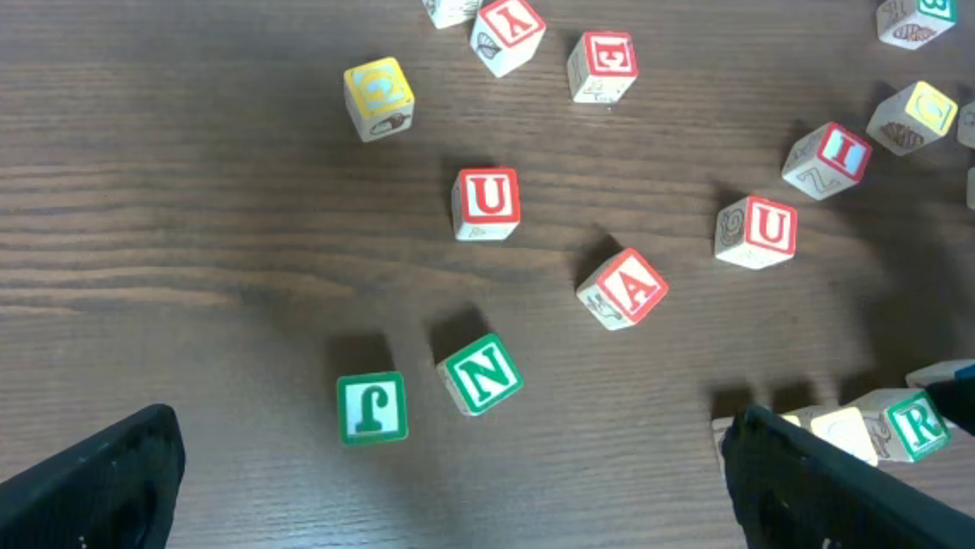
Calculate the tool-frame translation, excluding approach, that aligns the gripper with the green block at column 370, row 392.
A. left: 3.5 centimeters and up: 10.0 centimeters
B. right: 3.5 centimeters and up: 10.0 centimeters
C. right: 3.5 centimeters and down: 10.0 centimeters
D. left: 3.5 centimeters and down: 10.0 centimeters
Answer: D
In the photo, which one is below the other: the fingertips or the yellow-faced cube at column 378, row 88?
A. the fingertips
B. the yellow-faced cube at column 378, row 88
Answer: A
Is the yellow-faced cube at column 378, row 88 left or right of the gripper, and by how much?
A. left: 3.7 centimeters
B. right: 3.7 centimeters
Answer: A
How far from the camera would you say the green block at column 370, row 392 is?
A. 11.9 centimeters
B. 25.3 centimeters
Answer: B
